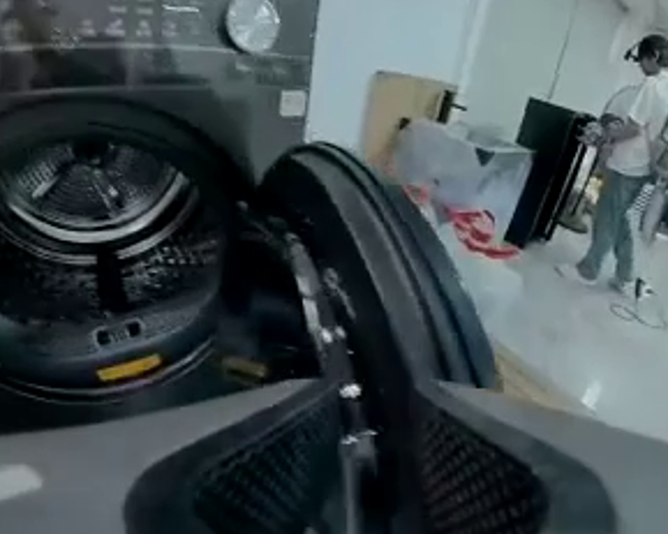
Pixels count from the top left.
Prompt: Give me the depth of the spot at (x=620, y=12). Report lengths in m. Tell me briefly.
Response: It's roughly 2.56 meters from the lens.

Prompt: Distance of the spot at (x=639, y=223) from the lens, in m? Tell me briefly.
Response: Around 1.66 meters.

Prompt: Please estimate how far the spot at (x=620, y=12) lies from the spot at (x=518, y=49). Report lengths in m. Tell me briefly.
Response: 2.52 meters

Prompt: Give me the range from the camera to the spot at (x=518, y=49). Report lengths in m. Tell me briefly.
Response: About 1.93 meters from the camera.

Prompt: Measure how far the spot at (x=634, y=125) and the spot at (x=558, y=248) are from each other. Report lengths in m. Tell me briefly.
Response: It's about 1.11 meters.

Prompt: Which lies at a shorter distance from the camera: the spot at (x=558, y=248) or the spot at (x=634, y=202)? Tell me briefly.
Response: Going with the spot at (x=634, y=202).

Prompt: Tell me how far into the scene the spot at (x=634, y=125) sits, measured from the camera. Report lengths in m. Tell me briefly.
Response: 1.37 meters.

